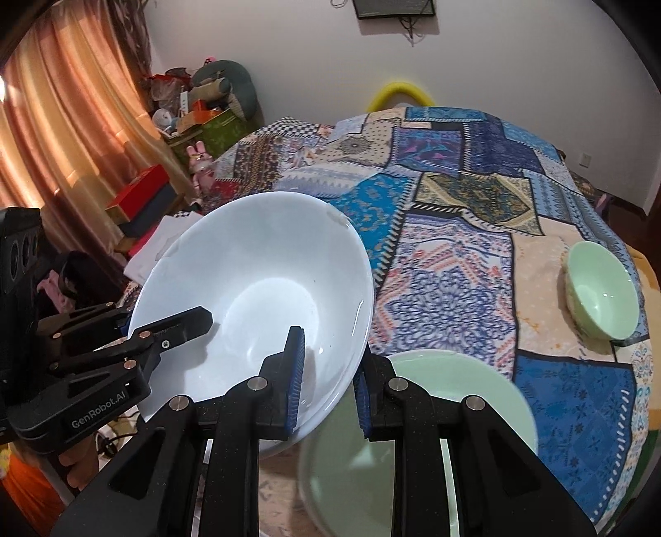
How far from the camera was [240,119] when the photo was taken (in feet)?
4.390

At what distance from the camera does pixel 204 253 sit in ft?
0.508

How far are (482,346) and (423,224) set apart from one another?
19.8cm

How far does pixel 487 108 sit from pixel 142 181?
1718 millimetres

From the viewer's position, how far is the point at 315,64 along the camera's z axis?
1100mm

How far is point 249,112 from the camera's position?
1320mm

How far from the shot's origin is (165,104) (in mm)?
1240

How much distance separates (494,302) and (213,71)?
183.8 centimetres

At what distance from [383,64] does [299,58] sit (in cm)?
49.0

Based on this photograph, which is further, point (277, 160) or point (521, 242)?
point (277, 160)

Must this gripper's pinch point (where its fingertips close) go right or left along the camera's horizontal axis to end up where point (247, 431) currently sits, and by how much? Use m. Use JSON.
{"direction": "left", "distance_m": 0.021}

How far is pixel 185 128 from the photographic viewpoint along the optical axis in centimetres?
113.3

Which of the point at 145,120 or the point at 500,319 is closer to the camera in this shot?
the point at 500,319

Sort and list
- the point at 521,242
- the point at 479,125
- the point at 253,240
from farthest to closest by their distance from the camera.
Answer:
the point at 479,125, the point at 521,242, the point at 253,240

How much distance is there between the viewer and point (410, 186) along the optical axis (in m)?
0.409

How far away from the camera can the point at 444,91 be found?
1000 mm

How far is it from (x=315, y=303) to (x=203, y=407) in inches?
3.39

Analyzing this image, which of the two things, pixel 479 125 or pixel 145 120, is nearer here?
pixel 479 125

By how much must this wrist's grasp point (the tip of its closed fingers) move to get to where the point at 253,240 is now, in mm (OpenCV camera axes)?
(-45, -58, 27)

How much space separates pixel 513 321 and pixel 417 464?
0.248 metres

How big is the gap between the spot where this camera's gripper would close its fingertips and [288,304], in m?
0.035

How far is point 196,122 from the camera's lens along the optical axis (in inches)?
43.90

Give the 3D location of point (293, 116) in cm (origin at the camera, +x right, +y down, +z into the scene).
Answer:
(-19.1, -103.2, 143.3)

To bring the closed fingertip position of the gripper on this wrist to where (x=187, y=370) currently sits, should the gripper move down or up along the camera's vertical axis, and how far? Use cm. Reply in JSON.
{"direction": "down", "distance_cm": 2.3}

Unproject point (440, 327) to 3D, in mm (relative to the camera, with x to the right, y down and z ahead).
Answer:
(116, 52, 230)

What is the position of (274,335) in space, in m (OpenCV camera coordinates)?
(-0.028, 0.035, 0.143)

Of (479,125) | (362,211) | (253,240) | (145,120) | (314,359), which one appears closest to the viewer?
(314,359)
